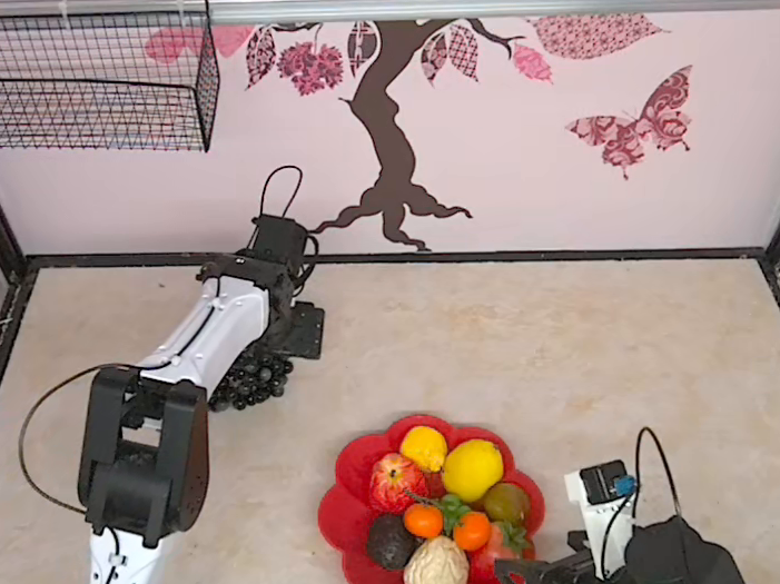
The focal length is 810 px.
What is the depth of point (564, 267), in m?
1.233
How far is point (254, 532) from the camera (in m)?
0.956
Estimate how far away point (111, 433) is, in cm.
64.6
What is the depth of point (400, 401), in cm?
107.3
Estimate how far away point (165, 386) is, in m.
0.658
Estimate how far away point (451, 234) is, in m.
1.239
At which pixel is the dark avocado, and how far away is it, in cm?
(390, 538), 86.8 cm
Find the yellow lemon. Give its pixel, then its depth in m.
(473, 468), 0.932 m
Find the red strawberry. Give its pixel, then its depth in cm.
(509, 541), 87.4 cm
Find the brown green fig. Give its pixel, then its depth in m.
(505, 502), 0.908 m
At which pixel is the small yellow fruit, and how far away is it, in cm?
(423, 443), 96.1 cm
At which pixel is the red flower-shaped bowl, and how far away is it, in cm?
(345, 514), 93.7 cm
